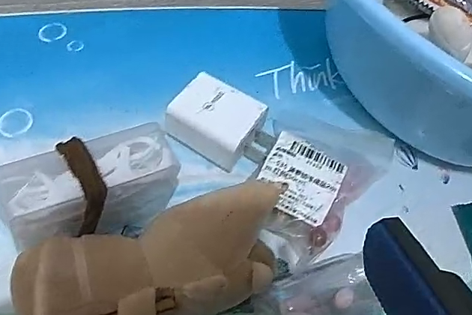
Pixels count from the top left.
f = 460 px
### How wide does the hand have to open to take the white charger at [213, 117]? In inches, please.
1.8 inches.

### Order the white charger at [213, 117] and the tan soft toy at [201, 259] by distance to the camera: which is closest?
The tan soft toy.

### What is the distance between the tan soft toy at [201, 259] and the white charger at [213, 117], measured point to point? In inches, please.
3.6 inches.

